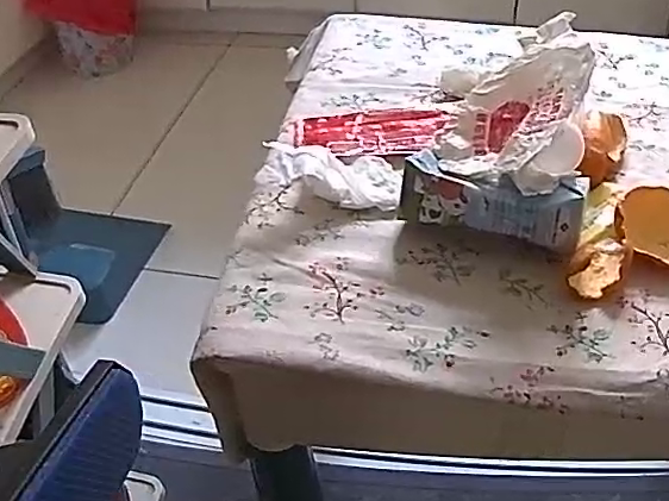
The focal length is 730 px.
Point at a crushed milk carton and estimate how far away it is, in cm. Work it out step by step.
Pixel: (496, 211)
Opposite edges: (401, 187), (584, 219)
Apparent size = √((584 − 401)² + (219 − 187)²) = 186 px
Real size ≈ 12.4 cm
Distance = focal length × real size / apparent size = 730 × 12.4 / 186 = 48.7 cm
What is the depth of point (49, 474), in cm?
7.9
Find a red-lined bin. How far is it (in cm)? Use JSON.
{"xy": [86, 8], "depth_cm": 146.4}
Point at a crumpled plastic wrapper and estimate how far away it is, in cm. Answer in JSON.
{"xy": [532, 92], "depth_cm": 52.3}
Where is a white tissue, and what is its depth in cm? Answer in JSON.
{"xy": [336, 175], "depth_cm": 52.7}
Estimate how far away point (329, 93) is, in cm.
66.7
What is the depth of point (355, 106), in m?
0.652
